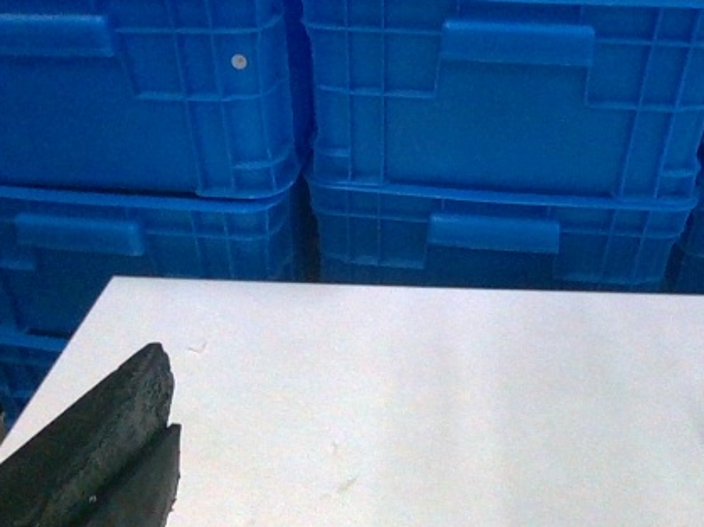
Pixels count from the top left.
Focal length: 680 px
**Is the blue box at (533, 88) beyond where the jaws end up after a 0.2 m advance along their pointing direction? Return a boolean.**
true

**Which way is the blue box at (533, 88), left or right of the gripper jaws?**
For alignment with the blue box at (533, 88), the direction of travel is right.

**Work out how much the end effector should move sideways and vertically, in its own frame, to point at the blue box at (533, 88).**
The sideways and vertical offset from the gripper's axis to the blue box at (533, 88) is 0.093 m right and 0.112 m down.

